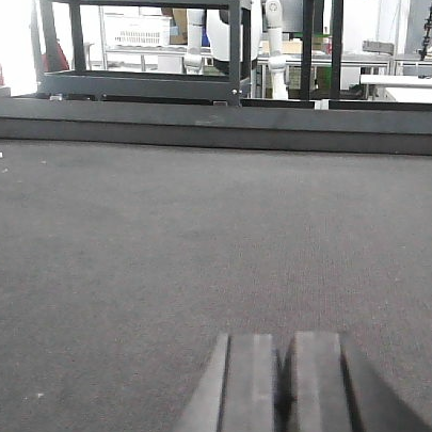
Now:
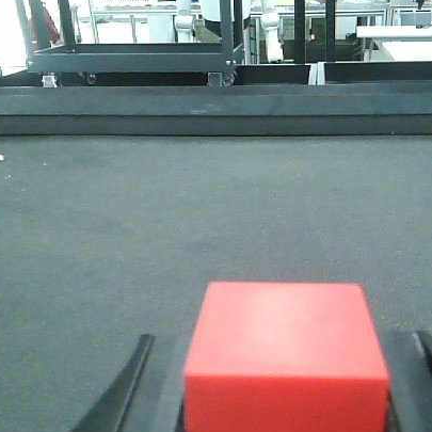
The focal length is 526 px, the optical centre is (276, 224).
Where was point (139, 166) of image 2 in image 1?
[139, 169]
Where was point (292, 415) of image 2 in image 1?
out of view
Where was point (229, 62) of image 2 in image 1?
[236, 91]
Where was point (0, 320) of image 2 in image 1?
out of view
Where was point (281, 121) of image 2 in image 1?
[284, 135]
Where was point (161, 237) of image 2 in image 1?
[157, 226]
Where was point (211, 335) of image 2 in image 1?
moved
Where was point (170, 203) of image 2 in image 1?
[168, 199]
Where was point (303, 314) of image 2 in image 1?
moved
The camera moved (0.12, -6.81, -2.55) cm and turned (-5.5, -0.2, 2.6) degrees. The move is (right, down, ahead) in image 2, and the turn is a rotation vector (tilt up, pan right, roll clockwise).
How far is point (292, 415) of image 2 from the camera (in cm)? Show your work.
Same point in image 1: out of view, so can't triangulate
Depth ≈ 8.6 cm
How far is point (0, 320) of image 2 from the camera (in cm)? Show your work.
Same point in image 1: out of view, so can't triangulate
Depth ≈ 50.1 cm
